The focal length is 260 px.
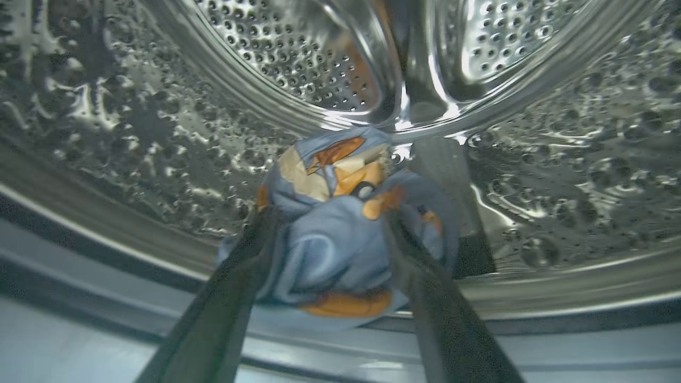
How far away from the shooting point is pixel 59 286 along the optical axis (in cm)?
11.7

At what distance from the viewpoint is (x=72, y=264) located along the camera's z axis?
0.401 ft

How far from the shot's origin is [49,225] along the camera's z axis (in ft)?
0.380
